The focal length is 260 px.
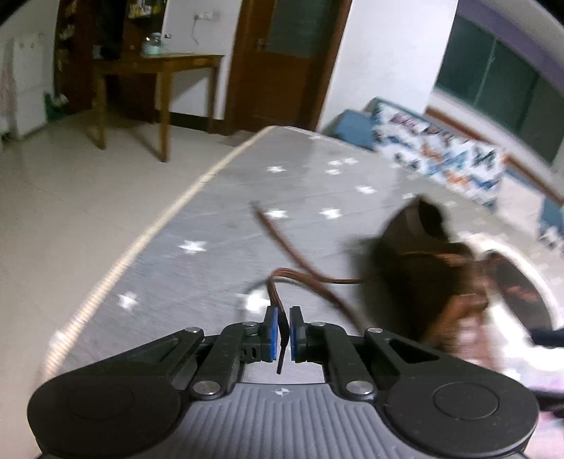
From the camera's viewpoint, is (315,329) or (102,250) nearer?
(315,329)

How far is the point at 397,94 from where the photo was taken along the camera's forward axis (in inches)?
63.85

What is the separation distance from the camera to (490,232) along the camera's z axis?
1.472 ft

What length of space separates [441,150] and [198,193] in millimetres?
1840

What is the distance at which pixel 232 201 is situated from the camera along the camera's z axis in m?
0.33

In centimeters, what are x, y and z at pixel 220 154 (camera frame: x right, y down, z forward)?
(-48.7, -73.8, 191.5)

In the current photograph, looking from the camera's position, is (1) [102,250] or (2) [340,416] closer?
(2) [340,416]

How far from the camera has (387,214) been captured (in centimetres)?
38.2

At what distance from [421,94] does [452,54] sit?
0.96 meters

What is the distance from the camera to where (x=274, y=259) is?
26.5 cm

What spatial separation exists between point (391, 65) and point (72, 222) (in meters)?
2.37

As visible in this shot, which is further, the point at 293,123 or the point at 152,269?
the point at 293,123

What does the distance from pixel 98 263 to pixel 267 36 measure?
222.1cm

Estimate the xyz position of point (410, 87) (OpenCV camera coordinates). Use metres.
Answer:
(0.981, -1.234, 1.547)

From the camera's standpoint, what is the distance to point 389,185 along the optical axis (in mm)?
470

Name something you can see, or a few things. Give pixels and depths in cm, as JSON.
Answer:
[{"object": "shoe", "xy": [416, 268], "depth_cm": 21.5}]

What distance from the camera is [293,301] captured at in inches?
9.11

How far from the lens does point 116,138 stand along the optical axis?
190.5 cm
